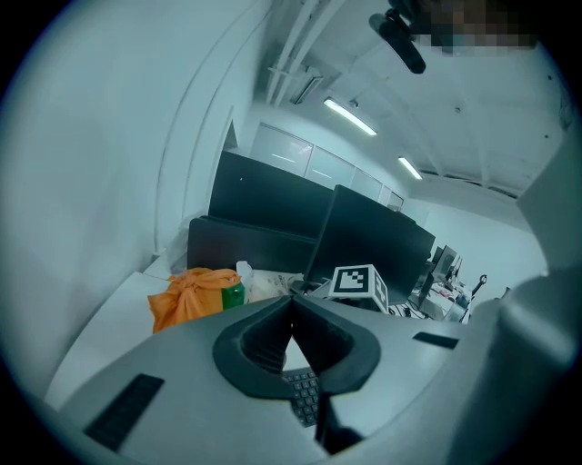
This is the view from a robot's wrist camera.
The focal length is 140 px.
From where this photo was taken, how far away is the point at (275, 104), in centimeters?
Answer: Roughly 206.7 cm from the viewpoint.
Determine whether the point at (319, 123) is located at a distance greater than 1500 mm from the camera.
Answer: yes
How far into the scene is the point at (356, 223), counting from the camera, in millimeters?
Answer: Its depth is about 314 mm.
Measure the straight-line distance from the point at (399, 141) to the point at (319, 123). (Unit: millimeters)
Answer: About 2425 mm.
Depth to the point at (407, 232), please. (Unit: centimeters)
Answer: About 36.0 cm from the camera.
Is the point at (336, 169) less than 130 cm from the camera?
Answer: no
